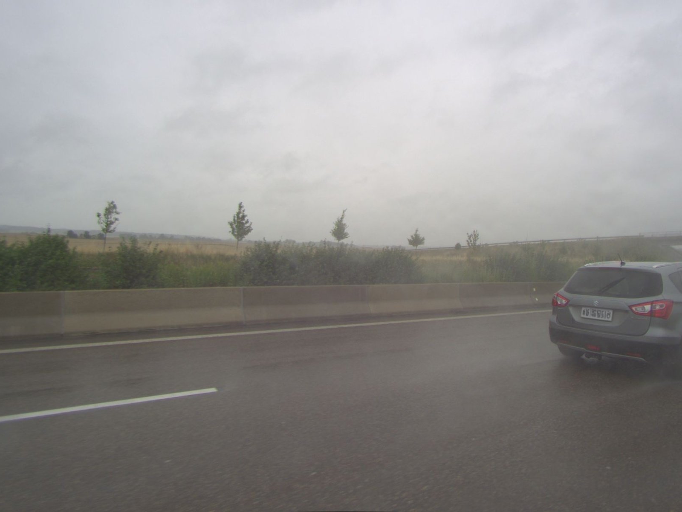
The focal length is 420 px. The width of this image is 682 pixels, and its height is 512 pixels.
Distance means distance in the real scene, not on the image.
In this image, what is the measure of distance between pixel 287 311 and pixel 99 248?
4349 millimetres

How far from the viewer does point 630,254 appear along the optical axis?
68.9ft

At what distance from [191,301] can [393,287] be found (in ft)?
18.4

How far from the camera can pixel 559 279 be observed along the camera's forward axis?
4.59 m

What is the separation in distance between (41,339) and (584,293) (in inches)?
354

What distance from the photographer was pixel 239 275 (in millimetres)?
10613

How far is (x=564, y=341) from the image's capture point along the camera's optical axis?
4369mm

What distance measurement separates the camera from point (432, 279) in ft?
43.0

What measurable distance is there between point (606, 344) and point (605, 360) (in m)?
0.16

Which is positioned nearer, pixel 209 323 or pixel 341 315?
pixel 209 323

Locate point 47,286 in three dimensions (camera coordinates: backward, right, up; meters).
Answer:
(-8.26, -5.70, -0.57)

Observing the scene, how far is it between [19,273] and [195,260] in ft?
11.2

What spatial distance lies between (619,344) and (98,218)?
33.5m

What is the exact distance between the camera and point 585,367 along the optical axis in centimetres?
430

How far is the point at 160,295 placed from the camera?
9.16 m

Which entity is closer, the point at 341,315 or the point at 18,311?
the point at 18,311

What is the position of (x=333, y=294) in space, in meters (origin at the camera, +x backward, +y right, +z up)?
(-11.25, -0.19, -1.00)

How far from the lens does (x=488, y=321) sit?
5.06m

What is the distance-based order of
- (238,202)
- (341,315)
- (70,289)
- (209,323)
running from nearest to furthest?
(70,289) < (209,323) < (341,315) < (238,202)

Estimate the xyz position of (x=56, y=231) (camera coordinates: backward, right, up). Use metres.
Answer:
(-8.92, -5.96, 0.50)

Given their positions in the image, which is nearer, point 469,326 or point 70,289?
point 469,326

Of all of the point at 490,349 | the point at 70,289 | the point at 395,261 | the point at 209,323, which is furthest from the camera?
the point at 395,261

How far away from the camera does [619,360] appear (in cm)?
432
